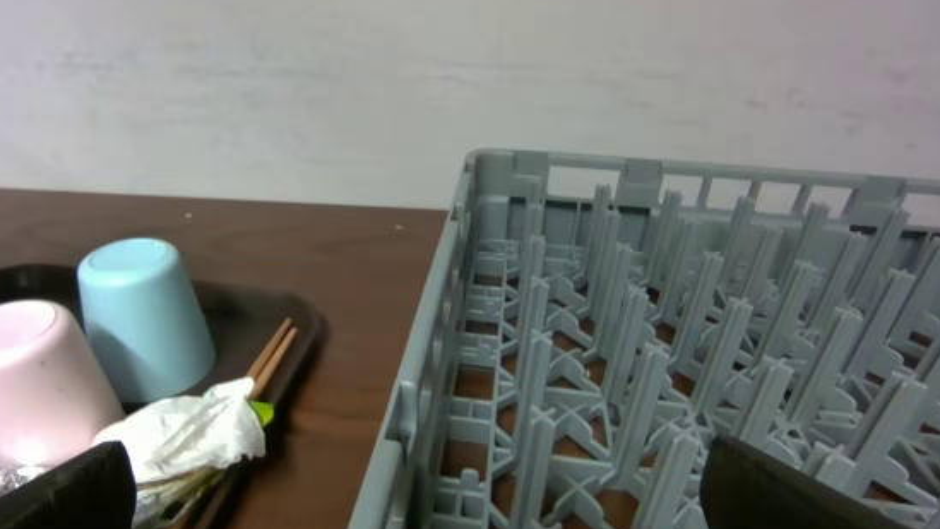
- the pale blue cup at <144, 322> distance from fingertips (inches): 10.9
